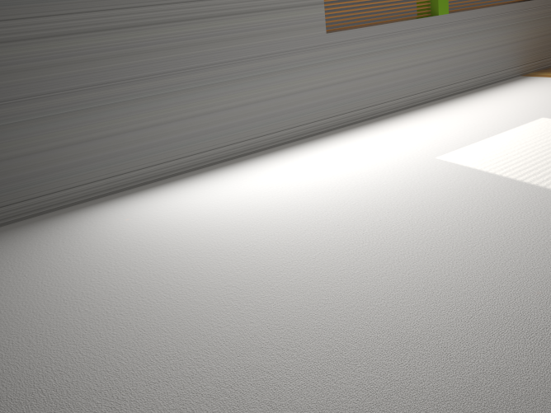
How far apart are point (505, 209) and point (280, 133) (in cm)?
193

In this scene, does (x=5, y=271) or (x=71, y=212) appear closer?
(x=5, y=271)

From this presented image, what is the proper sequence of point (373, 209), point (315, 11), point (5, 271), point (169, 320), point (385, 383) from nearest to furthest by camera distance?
1. point (385, 383)
2. point (169, 320)
3. point (5, 271)
4. point (373, 209)
5. point (315, 11)

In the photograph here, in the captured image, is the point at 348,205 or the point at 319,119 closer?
the point at 348,205

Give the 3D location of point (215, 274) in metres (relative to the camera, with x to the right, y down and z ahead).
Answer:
(-0.22, 0.25, 2.77)

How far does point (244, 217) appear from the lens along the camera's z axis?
11.1 feet

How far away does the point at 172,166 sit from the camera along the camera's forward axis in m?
4.22

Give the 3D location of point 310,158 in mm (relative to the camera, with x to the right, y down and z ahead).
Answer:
(210, -286, 4338)

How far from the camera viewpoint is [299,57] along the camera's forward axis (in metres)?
4.73

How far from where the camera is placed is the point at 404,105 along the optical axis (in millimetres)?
5527

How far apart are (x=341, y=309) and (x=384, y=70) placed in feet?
10.8

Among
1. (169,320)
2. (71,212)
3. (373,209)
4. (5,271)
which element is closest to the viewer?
(169,320)

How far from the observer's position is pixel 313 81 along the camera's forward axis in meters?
4.84

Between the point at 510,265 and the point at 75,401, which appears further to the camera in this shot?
the point at 510,265

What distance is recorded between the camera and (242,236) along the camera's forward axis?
3146mm

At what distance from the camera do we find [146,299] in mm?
2611

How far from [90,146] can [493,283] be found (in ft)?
7.52

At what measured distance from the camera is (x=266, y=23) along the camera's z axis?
14.7 feet

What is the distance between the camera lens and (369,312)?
234 centimetres

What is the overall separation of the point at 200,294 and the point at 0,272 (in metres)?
0.94

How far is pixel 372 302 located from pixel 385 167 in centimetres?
169

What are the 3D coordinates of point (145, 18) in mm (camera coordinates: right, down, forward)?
(-699, -1014, 3941)

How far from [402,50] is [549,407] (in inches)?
159
